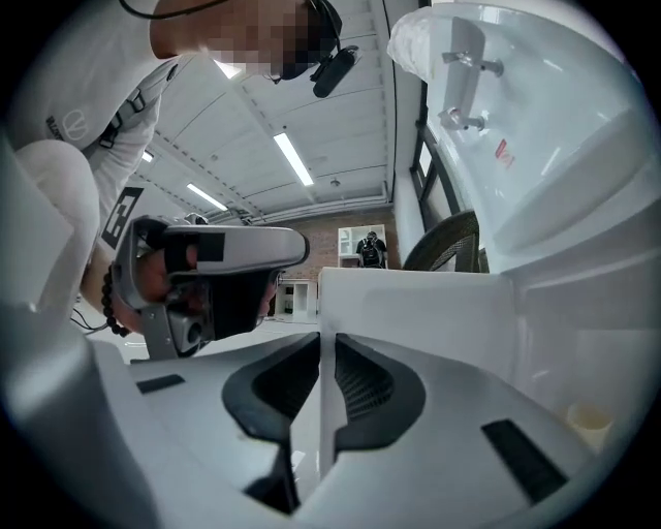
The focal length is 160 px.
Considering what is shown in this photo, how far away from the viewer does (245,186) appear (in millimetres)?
3268

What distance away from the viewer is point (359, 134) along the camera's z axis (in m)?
2.111

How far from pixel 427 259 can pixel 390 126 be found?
2439 mm

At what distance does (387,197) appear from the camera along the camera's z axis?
329.5 centimetres

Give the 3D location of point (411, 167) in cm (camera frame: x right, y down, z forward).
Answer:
(141.9, -161.6, 235.7)

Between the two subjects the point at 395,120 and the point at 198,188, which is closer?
the point at 395,120

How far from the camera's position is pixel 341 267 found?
335.7cm

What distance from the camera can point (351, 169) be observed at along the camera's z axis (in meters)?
2.881

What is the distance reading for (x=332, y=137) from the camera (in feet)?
7.196

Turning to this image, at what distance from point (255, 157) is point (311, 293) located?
2973 millimetres

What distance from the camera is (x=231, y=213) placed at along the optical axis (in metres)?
4.016

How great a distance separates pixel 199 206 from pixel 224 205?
118.9cm

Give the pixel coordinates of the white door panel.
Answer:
(413,311)

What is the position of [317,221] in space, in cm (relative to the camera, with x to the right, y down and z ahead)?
(-35.1, -96.9, 394.0)

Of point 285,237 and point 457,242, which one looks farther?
point 457,242

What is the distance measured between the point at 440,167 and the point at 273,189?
339.3 centimetres

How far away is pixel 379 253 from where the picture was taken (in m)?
2.289

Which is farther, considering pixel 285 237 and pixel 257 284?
pixel 257 284
